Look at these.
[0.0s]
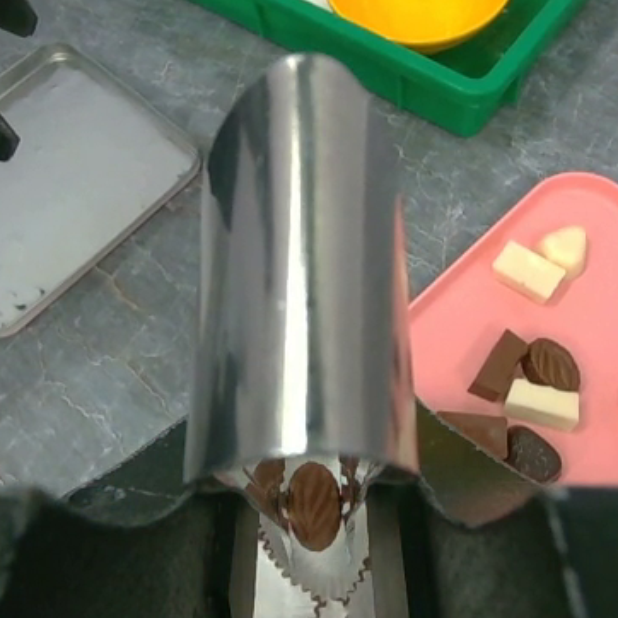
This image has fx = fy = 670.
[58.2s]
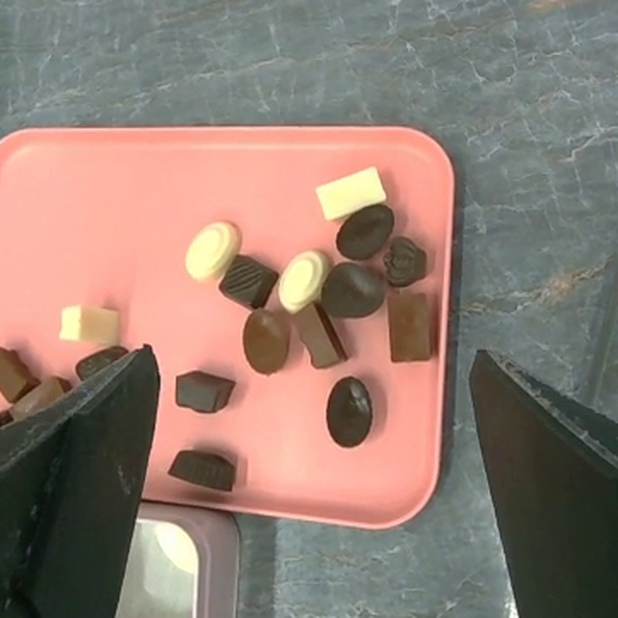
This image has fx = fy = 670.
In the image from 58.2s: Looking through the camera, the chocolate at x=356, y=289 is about 14.2 in away.
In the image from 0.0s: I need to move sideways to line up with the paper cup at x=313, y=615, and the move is 0.1 in to the left.
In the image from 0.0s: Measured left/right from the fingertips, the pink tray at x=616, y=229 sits 7.0 in to the right.
